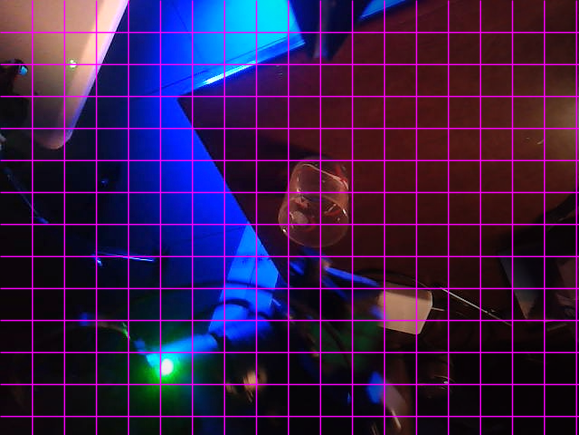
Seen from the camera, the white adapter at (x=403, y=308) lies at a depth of sixty-two centimetres.
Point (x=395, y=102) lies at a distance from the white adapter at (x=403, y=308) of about thirty-one centimetres.
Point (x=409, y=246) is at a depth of fifty-eight centimetres.
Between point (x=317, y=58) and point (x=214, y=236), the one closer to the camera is point (x=317, y=58).
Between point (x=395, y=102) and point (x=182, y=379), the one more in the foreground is point (x=182, y=379).
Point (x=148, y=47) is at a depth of one hundred twenty-nine centimetres.
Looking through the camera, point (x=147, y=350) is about twenty-five centimetres away.
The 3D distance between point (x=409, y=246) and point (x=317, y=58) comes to twenty-nine centimetres.
